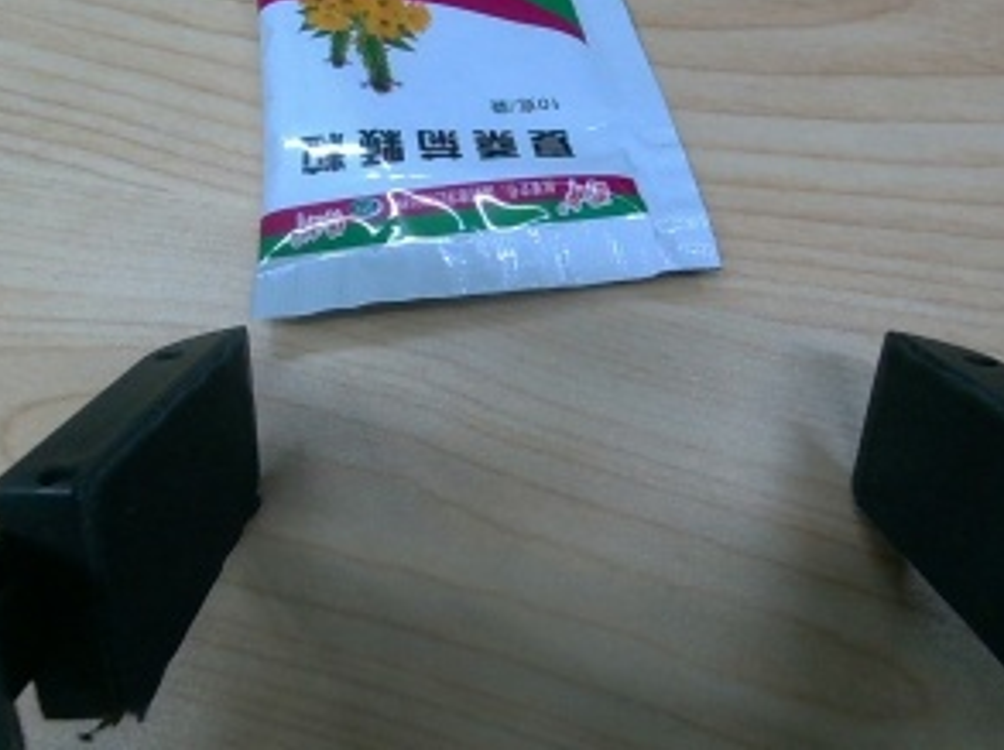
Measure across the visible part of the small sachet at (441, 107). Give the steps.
True size ≈ 6.7 cm
Edge pixels: (266, 126), (655, 86)
Size in the image = sqrt((655 - 266)^2 + (126 - 86)^2) = 391 px
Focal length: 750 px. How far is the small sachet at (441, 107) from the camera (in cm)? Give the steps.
Distance = focal length * true size / size in the image = 750 * 6.7 / 391 = 12.9 cm
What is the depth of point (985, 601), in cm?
7.1
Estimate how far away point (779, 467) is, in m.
0.102
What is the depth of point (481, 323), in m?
0.113
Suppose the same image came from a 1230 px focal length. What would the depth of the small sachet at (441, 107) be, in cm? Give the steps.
Distance = focal length * true size / size in the image = 1230 * 6.7 / 391 = 21.1 cm
